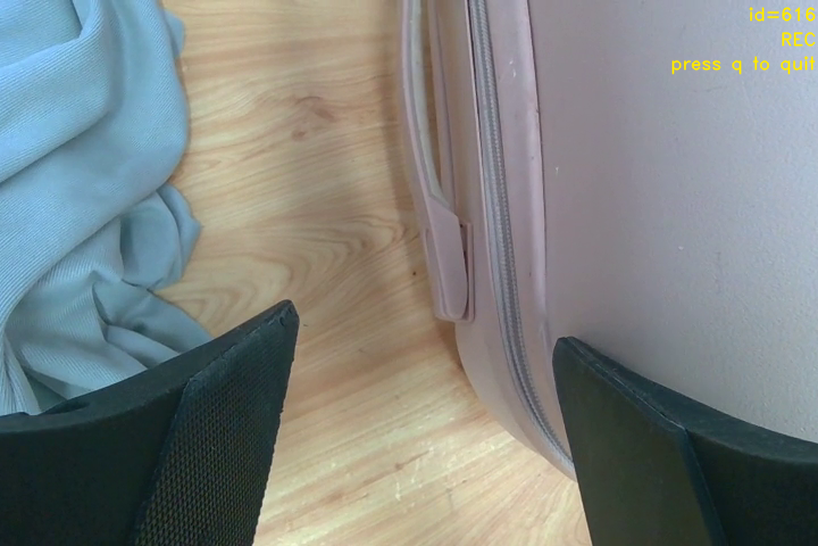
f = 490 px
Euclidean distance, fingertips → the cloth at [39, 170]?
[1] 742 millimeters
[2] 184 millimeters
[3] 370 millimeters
2
